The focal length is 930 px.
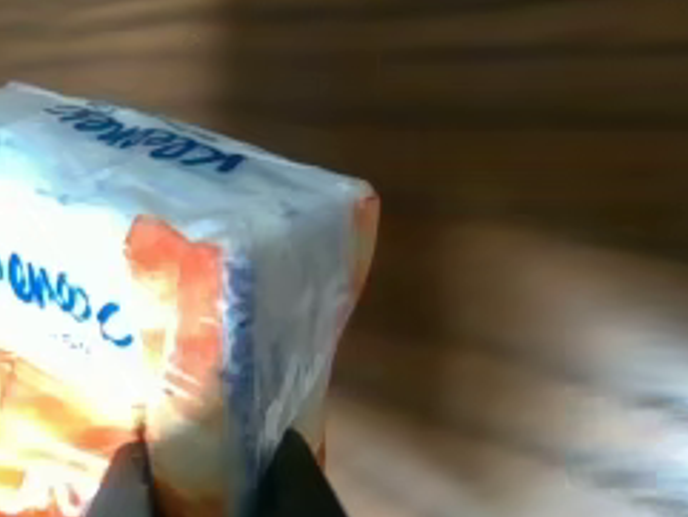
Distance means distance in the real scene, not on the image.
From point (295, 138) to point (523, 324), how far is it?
4.0cm

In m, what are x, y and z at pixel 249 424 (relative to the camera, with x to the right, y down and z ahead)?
(-0.008, 0.014, 0.081)

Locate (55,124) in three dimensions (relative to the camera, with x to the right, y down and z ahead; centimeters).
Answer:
(-3.1, -1.4, 9.5)

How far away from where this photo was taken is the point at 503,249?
0.386 ft

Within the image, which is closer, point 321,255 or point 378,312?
point 321,255

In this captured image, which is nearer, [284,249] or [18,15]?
[284,249]

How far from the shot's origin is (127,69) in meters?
0.15

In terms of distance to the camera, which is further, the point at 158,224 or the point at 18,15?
the point at 18,15

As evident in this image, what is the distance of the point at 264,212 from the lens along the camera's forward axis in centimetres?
8.0

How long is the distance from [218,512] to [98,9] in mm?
98

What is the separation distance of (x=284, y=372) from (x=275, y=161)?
2.1 cm

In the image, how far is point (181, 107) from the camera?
14.5cm

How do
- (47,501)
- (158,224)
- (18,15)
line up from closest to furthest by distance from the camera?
1. (158,224)
2. (47,501)
3. (18,15)

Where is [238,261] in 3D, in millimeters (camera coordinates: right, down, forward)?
(-9, 0, 75)

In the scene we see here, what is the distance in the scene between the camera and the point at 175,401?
80mm

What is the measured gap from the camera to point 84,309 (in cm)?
8.5

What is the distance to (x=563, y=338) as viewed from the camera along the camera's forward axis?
4.60 inches

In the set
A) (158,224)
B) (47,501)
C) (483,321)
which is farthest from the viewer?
(483,321)

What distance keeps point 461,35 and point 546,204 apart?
0.02 metres

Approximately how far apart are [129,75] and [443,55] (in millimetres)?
59

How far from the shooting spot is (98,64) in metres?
0.15

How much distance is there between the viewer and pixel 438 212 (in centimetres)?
12.2
